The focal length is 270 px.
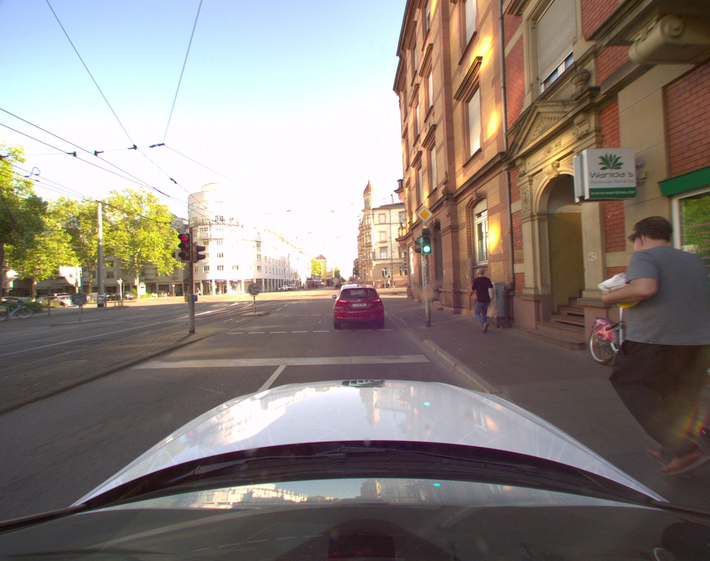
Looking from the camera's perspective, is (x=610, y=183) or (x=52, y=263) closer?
(x=610, y=183)

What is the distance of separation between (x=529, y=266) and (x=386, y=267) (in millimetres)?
52771

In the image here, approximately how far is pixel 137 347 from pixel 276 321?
195 inches

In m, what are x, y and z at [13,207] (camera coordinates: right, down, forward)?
(-26.15, -5.35, 20.05)

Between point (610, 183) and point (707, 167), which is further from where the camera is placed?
point (610, 183)

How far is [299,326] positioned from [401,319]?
398 cm

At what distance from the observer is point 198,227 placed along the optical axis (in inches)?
2311

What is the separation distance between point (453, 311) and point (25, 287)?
108251mm

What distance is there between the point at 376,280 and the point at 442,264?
47371 mm

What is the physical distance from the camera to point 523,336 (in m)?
6.25

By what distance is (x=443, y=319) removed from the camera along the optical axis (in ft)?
31.8

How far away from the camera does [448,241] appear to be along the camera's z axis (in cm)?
1104

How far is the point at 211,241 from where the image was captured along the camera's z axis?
58728 mm

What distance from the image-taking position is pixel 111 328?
9828mm

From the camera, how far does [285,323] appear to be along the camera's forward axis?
33.6 ft

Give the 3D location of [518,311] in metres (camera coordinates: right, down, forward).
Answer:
(4.16, 0.85, 6.97)

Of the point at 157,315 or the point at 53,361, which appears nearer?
the point at 53,361

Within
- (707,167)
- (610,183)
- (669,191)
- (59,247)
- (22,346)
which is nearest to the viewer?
(707,167)

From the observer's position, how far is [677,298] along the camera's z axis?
6.14 feet

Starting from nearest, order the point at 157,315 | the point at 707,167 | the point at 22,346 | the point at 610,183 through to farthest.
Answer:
the point at 707,167
the point at 610,183
the point at 22,346
the point at 157,315

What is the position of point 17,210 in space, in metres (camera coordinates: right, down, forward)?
(-24.79, -4.89, 19.21)

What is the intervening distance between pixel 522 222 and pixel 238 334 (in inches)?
335

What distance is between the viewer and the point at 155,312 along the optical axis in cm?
1610
